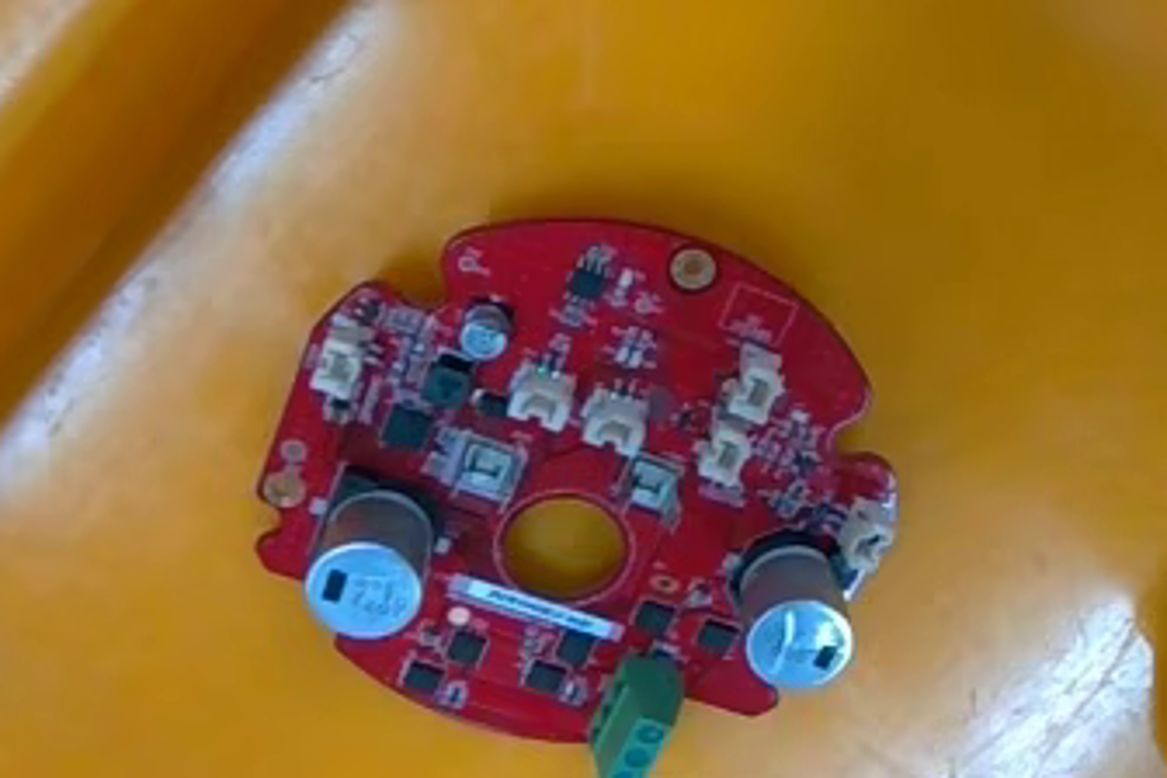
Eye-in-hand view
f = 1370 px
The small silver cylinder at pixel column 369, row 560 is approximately 1.5 cm in width.
